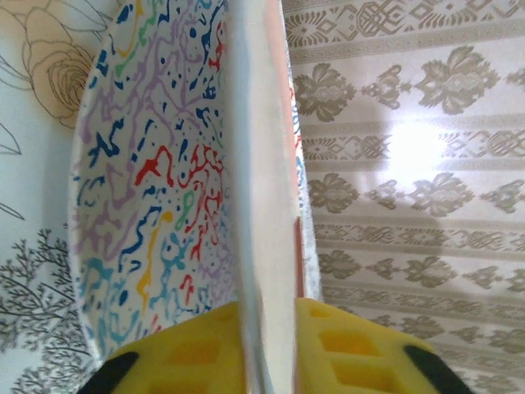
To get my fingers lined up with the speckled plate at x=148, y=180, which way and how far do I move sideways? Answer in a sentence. The off-center distance of the speckled plate at x=148, y=180 from the gripper centerline is 0.048 metres left.
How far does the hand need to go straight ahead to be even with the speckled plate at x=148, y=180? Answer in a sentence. Counting only the direction the gripper points, the speckled plate at x=148, y=180 is ahead of the jaw tips by 0.046 metres.
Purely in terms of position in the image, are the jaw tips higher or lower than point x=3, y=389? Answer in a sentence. The jaw tips are higher in the image.
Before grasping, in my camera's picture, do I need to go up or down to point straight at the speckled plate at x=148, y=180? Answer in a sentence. As shown by the wrist cam, the gripper reaches the speckled plate at x=148, y=180 in aim by moving up.
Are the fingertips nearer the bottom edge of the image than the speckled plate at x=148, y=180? Yes.
